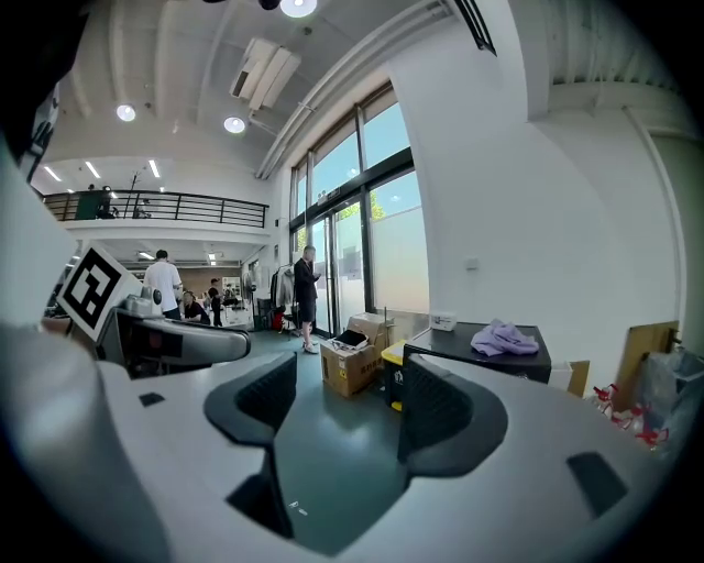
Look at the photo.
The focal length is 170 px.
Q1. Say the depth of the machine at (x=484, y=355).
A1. Roughly 18.4 in from the viewpoint.

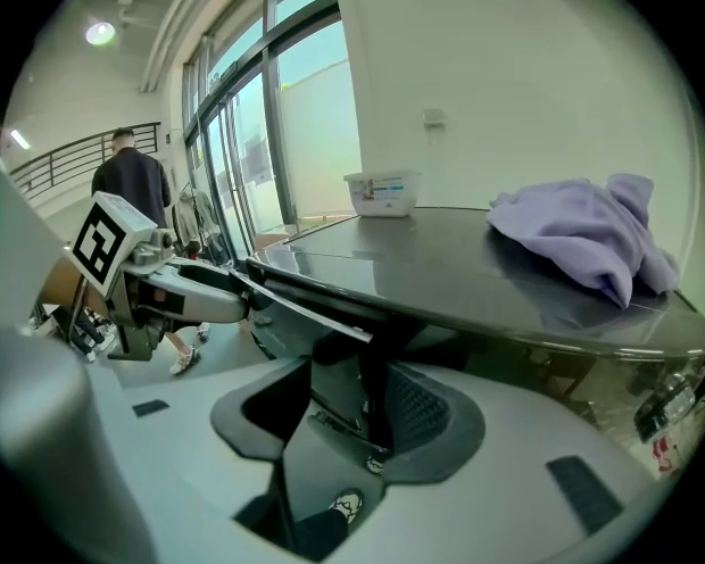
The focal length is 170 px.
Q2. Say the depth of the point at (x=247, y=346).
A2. Roughly 42.6 in from the viewpoint.

